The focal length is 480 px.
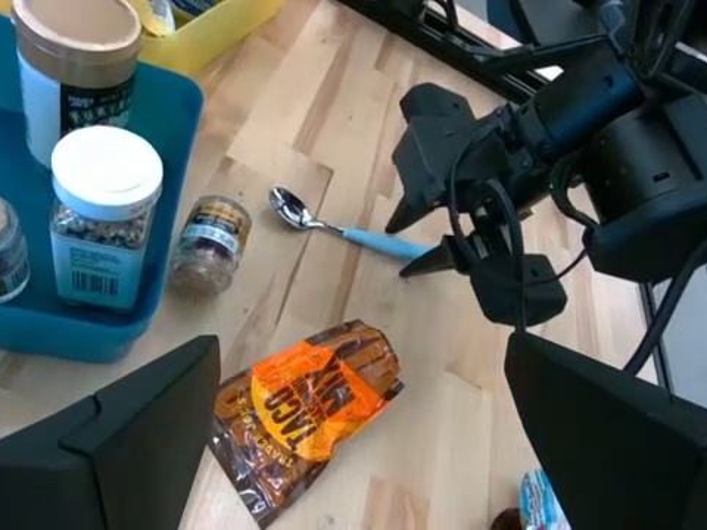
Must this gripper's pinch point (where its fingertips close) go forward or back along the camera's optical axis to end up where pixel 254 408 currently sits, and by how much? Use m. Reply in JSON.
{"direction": "forward", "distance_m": 0.164}

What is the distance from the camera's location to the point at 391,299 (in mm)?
375

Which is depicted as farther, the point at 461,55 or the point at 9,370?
the point at 461,55

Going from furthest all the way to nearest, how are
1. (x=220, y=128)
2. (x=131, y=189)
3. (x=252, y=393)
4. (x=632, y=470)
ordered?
(x=220, y=128), (x=252, y=393), (x=131, y=189), (x=632, y=470)

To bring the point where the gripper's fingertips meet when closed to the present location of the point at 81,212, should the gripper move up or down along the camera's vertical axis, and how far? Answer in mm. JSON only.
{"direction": "up", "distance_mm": 42}

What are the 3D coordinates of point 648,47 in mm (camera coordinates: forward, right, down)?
(223, 132, -98)

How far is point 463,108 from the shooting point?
0.364m

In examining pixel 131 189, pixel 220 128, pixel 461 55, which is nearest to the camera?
pixel 131 189

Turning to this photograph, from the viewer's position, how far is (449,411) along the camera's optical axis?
0.345 metres

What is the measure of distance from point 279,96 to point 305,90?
0.111ft

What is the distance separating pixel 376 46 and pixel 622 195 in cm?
41.3

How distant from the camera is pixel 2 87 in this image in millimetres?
302

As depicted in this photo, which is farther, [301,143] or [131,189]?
[301,143]

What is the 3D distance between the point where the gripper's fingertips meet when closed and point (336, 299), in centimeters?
24.3

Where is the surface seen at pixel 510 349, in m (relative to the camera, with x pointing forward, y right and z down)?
(0.108, 0.034, 0.019)

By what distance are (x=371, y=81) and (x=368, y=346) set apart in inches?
13.17

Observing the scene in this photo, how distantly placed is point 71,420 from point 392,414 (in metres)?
0.279

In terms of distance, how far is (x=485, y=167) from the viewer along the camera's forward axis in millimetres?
288

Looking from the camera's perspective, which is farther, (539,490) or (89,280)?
(539,490)

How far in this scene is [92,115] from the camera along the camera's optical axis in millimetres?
256

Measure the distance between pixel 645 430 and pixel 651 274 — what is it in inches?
8.17

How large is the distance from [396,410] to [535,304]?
0.114m

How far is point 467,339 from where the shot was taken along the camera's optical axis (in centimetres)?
38.9

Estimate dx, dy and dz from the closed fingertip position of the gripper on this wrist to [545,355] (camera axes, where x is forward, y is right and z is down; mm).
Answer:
(-16, 34, -3)

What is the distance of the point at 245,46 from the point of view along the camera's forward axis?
45.7 cm

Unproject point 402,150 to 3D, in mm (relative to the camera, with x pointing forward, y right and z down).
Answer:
(302, 30, -71)

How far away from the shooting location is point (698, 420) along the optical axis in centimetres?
6.8
